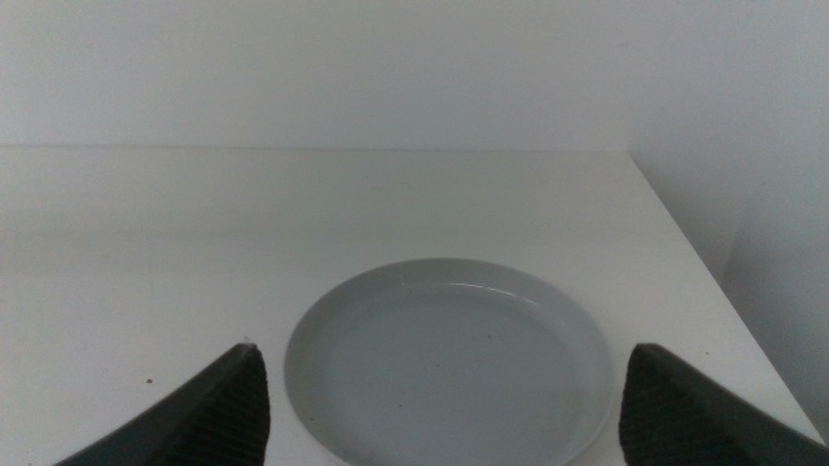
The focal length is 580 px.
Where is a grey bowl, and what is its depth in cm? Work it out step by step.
Position in the image: (447, 350)
Edges: (285, 362), (613, 362)
Size in the image = 613 - 285 = 328 px
Real size: about 18.7 cm
Distance from the camera = focal length * real size / size in the image = 580 * 18.7 / 328 = 33.1 cm
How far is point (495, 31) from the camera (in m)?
0.564
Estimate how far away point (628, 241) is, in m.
0.486
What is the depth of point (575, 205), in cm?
54.0
